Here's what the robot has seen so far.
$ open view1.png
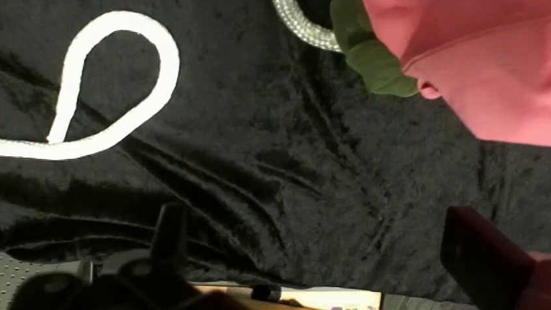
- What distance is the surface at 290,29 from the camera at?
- 33.0 centimeters
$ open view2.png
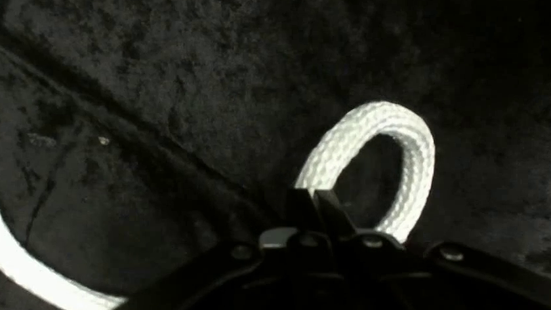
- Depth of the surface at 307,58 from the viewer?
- 23.8 centimeters
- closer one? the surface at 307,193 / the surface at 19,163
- The surface at 307,193
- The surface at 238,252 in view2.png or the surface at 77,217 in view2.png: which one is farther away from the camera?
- The surface at 77,217 in view2.png
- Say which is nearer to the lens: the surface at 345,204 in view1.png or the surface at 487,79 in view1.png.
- The surface at 487,79 in view1.png
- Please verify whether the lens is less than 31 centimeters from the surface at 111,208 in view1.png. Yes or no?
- No
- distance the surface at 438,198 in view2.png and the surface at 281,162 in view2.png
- 8.7 centimeters
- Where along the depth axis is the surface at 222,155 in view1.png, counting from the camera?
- 40.4 centimeters
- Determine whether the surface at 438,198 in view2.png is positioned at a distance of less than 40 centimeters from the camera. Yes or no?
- Yes
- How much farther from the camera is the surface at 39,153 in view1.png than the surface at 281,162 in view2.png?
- 14.0 centimeters
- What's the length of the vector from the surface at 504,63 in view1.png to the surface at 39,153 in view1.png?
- 33.9 centimeters
